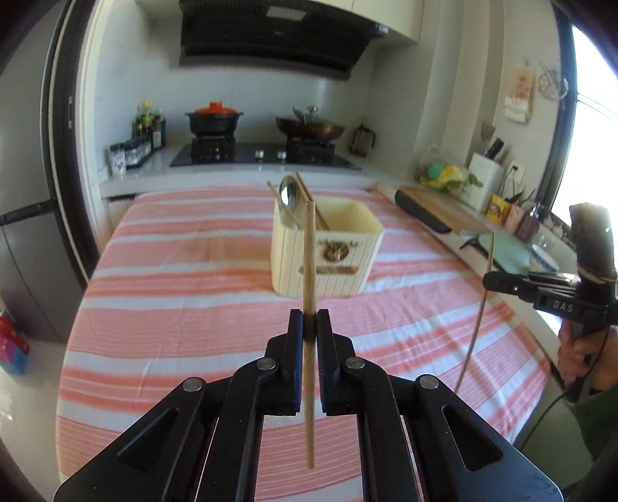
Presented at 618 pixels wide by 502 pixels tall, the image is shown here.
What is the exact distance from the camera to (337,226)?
17.56 inches

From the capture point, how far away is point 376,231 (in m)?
0.37

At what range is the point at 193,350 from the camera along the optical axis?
26.9 centimetres

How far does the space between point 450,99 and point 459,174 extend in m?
0.43

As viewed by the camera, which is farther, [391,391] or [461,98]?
[461,98]

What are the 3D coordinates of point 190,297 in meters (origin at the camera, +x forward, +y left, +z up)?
(0.339, 0.182, -0.065)

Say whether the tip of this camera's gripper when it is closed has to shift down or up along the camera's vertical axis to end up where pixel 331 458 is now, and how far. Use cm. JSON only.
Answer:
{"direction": "down", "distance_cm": 18.2}

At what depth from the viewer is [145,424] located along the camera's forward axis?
4.4 centimetres

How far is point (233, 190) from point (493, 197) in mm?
1070

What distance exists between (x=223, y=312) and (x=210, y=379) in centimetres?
11.0

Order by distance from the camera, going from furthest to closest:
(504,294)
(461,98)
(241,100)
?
(241,100) → (461,98) → (504,294)

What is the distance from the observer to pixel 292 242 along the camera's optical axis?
12.68 inches

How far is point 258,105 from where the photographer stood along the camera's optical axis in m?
1.06

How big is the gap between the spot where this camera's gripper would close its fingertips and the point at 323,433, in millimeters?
183

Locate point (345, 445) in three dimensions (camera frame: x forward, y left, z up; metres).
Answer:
(0.200, -0.043, -0.210)

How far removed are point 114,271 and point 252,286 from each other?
272 mm

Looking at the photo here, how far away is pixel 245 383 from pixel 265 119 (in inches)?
52.00

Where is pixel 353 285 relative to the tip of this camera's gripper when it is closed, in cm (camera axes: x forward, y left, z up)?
(25.9, -7.8, -1.4)

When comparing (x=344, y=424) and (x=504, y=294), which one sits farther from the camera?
(x=504, y=294)

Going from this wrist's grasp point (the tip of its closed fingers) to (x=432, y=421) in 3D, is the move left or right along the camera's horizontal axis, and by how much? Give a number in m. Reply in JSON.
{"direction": "right", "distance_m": 0.036}

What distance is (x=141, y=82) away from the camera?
702mm

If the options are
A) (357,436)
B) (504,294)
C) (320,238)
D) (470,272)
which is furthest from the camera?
(470,272)

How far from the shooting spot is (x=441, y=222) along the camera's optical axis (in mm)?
619

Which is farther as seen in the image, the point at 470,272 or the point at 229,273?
the point at 470,272

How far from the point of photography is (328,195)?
0.77m

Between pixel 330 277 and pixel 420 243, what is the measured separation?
37.9 cm

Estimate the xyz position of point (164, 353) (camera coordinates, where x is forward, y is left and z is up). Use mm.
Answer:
(253, 186, -127)
